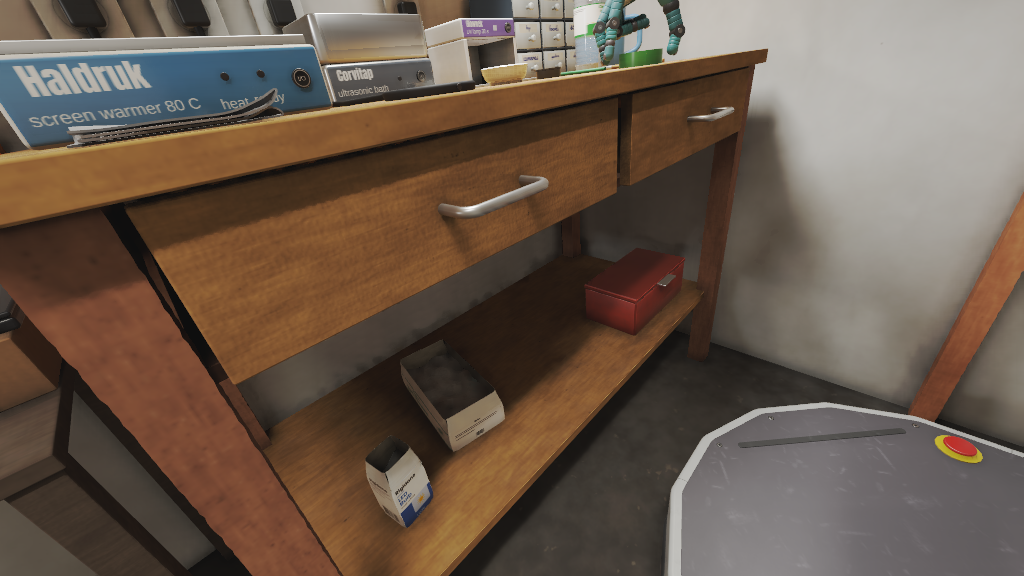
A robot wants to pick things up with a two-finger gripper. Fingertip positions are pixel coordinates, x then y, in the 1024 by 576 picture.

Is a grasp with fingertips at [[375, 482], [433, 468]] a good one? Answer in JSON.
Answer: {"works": false, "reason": "finger_hits_object"}

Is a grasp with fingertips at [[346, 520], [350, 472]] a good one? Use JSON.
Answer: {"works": false, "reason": "misses"}

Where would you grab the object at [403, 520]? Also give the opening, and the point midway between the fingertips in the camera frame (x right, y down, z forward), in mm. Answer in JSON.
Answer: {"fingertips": [[366, 488], [426, 461]], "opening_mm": 86, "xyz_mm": [-165, 268, 545]}

